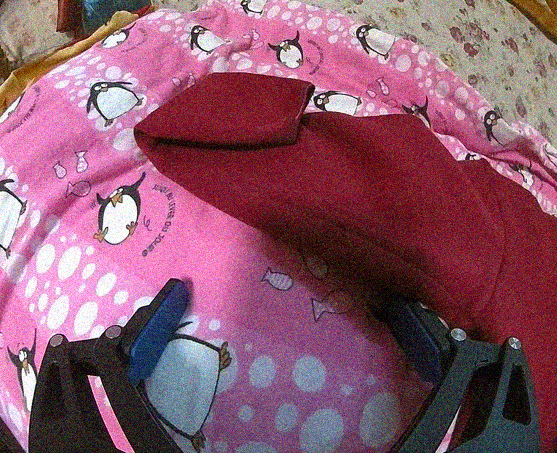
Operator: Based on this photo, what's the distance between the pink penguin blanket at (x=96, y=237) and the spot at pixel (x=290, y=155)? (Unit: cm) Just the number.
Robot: 13.9
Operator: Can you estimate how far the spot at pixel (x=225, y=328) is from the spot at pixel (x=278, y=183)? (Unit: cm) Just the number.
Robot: 7.9
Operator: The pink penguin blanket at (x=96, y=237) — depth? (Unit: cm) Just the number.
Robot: 12.0
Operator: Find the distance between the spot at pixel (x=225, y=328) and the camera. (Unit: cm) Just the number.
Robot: 8.6
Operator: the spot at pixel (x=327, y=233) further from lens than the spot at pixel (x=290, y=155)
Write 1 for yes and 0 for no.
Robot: 0
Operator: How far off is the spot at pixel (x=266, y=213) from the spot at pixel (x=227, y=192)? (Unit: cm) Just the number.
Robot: 2.8
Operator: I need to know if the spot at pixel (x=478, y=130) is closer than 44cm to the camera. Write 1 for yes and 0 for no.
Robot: 1
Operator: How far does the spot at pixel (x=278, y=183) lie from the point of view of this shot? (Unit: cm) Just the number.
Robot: 12.7
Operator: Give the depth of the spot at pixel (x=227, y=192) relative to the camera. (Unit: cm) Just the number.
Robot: 12.8
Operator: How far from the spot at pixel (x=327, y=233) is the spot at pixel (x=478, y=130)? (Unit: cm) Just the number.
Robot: 26.6
